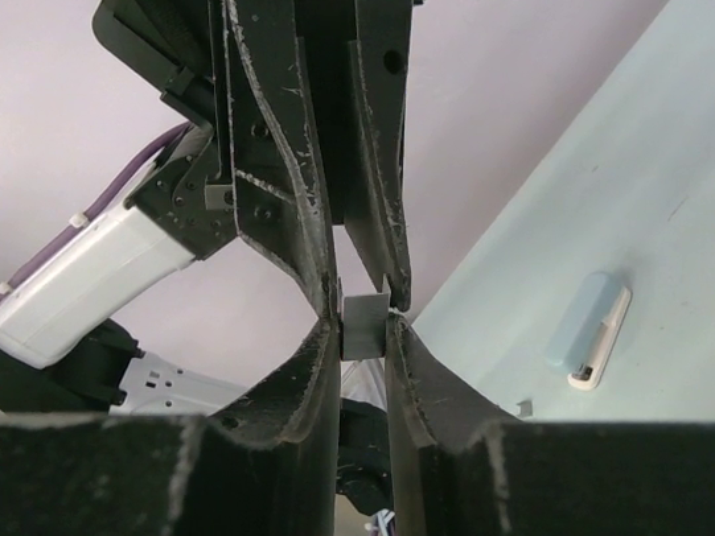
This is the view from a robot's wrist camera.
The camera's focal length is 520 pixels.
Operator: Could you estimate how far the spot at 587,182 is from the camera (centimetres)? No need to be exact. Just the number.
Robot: 61
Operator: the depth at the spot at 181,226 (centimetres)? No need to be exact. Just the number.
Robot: 31
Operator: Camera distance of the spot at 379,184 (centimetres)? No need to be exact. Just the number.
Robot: 15
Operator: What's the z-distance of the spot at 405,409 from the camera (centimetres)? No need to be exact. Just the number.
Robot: 8
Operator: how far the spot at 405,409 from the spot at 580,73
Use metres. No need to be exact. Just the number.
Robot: 0.77
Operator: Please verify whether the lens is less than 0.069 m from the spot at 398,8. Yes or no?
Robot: No.
